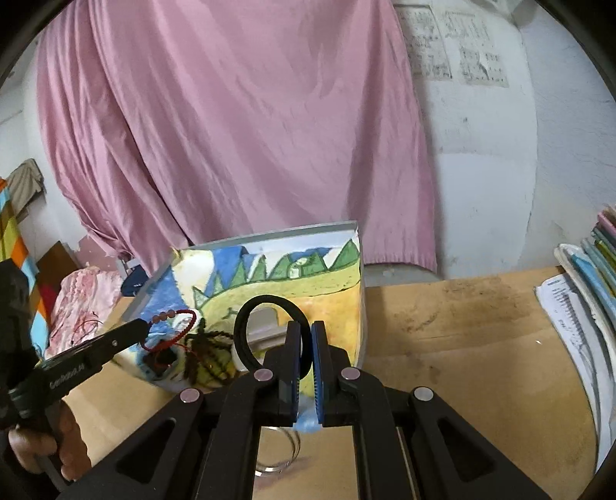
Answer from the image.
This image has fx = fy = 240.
How far is pixel (337, 93) from me, looking through this camera?
[1] 42 inches [2] 20 inches
Answer:
2
How far off is pixel (336, 144) from whoever took this picture?
[1] 53 inches [2] 24 inches
Answer:
2
Roughly how far is pixel (385, 139) from pixel (337, 93) in the actual scene?
[1] 2 inches [2] 4 inches [3] 8 inches [4] 13 inches
Answer:
3
